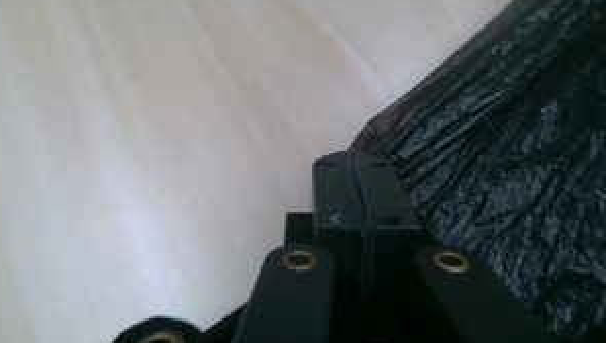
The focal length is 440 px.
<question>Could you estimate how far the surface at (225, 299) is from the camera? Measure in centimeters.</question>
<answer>12.0 cm</answer>
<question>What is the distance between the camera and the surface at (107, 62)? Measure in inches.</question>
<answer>6.2 in</answer>
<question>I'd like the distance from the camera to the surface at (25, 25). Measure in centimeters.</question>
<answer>16.7 cm</answer>
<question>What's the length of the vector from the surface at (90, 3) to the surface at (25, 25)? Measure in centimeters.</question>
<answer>2.6 cm</answer>
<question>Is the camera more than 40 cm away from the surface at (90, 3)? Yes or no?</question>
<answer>No</answer>
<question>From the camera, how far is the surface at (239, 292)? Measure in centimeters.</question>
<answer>12.1 cm</answer>
